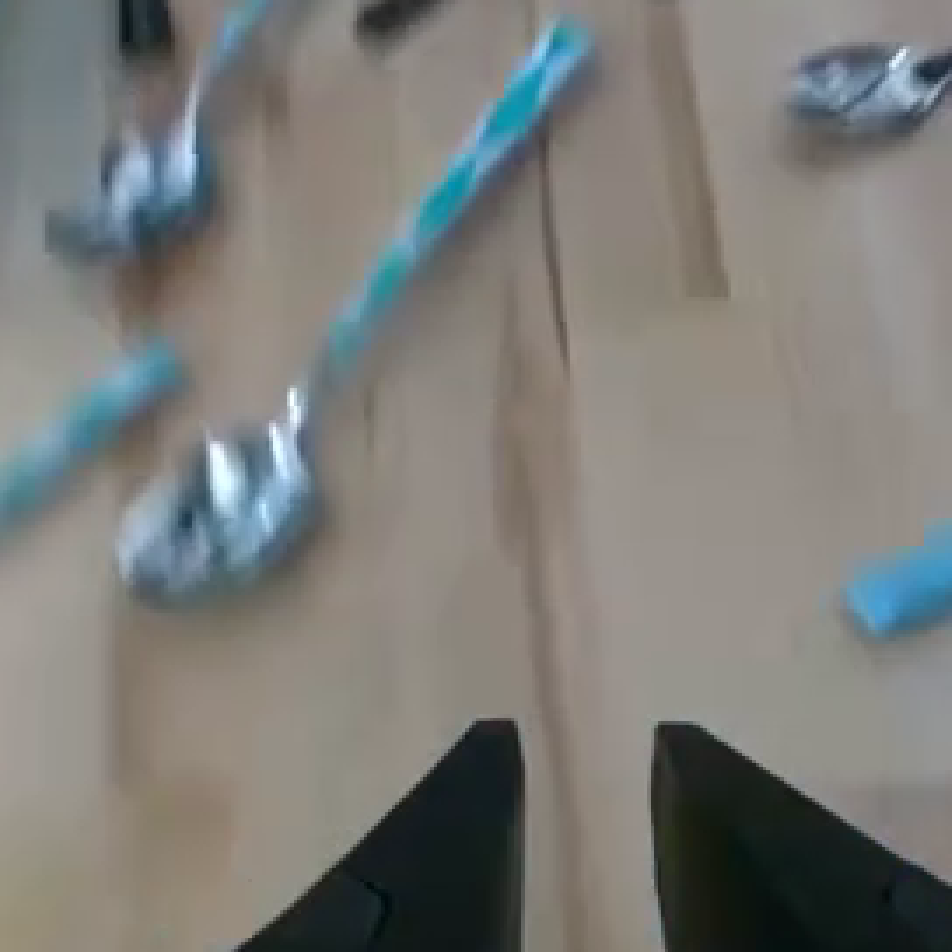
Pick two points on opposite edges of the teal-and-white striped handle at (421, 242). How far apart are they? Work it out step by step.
Actual span ≈ 12.7 cm
Edge pixels: (318, 384), (579, 28)
Span in pixels = sqrt((579 - 318)^2 + (384 - 28)^2) = 441 px
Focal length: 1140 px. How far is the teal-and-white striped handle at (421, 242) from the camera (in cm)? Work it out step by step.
Distance from the camera = focal length * actual span / span in pixels = 1140 * 12.7 / 441 = 32.8 cm
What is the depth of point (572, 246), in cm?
31.2
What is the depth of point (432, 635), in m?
0.285
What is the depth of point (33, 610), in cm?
31.4
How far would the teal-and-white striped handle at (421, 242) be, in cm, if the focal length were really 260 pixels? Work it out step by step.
Distance from the camera = focal length * actual span / span in pixels = 260 * 12.7 / 441 = 7.5 cm
